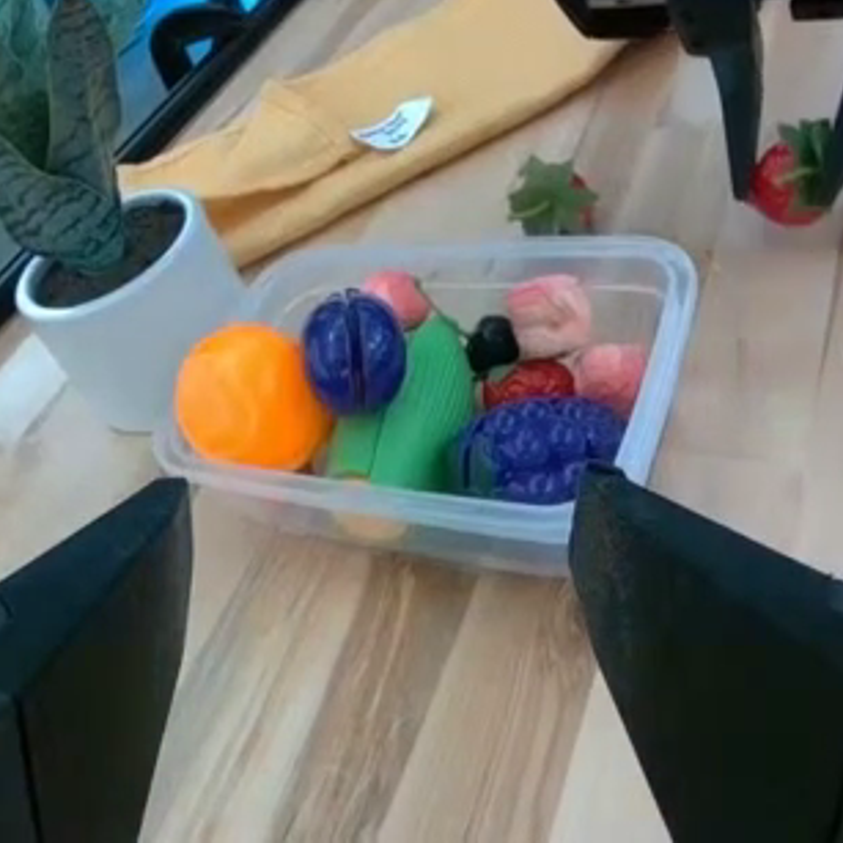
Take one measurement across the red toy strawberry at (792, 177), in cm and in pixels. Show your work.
Actual size ≈ 3.5 cm
Opposite edges: (792, 127), (792, 223)
Size in the image = 223 - 127 = 96 px
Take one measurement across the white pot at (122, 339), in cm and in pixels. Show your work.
Actual size ≈ 8.8 cm
Opposite edges: (63, 367), (224, 252)
Size in the image = √((224 - 63)² + (367 - 252)²) = 198 px
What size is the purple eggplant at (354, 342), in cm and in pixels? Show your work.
Actual size ≈ 4.0 cm
Opposite edges: (354, 292), (354, 413)
Size in the image = 413 - 292 = 121 px
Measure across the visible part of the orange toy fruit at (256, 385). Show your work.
Actual size ≈ 4.6 cm
Opposite edges: (244, 461), (266, 329)
Size in the image = √((266 - 244)² + (461 - 329)²) = 134 px
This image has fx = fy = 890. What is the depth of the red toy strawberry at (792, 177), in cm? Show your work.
Depth = focal length · actual size / size in the image = 890 · 3.5 / 96 = 32.4 cm
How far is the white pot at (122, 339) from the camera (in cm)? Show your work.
Depth = focal length · actual size / size in the image = 890 · 8.8 / 198 = 39.6 cm
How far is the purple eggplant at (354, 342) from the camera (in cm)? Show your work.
Depth = focal length · actual size / size in the image = 890 · 4.0 / 121 = 29.4 cm
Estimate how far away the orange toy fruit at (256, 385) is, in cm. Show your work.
Depth = focal length · actual size / size in the image = 890 · 4.6 / 134 = 30.6 cm
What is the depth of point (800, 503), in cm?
26.6
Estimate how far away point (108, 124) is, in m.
0.357
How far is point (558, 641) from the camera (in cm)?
26.6
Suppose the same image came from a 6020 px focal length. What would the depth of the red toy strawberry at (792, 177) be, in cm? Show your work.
Depth = focal length · actual size / size in the image = 6020 · 3.5 / 96 = 219.5 cm
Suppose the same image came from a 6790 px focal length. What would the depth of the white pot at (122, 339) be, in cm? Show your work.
Depth = focal length · actual size / size in the image = 6790 · 8.8 / 198 = 301.8 cm
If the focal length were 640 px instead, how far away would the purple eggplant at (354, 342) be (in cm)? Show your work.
Depth = focal length · actual size / size in the image = 640 · 4.0 / 121 = 21.2 cm
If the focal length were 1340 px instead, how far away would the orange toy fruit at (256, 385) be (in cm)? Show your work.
Depth = focal length · actual size / size in the image = 1340 · 4.6 / 134 = 46.0 cm
